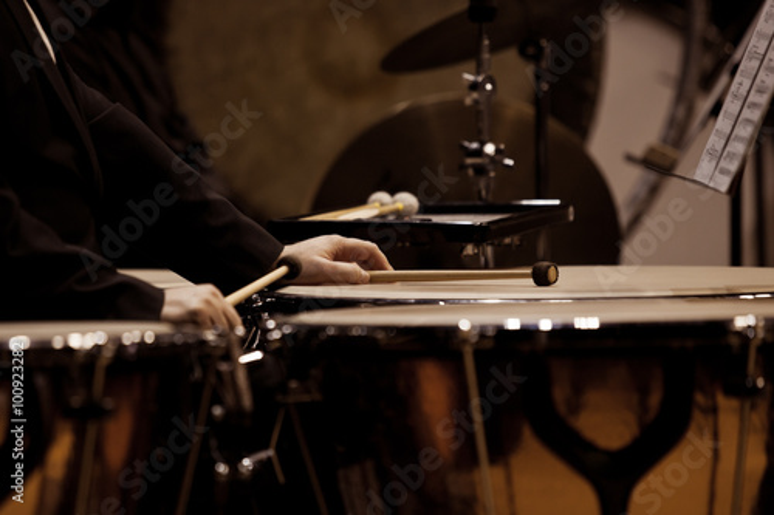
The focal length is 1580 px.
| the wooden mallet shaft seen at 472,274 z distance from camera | 5.5 ft |
